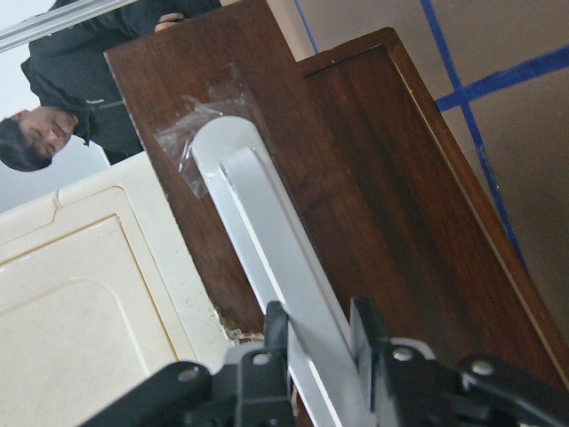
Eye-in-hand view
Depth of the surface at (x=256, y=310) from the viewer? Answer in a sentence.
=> The z-distance from the camera to the surface at (x=256, y=310) is 7.1 in.
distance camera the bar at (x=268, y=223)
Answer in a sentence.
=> The camera sees the bar at (x=268, y=223) at a depth of 6.0 in.
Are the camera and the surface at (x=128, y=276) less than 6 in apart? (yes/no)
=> no
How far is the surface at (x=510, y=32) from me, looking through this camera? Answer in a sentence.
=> The camera's distance to the surface at (x=510, y=32) comes out to 8.6 in.
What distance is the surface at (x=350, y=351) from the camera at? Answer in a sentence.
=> The surface at (x=350, y=351) lies at roughly 5.9 in from the camera.
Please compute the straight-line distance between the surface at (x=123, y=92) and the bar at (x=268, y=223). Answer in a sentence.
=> The straight-line distance between the surface at (x=123, y=92) and the bar at (x=268, y=223) is 3.6 in.
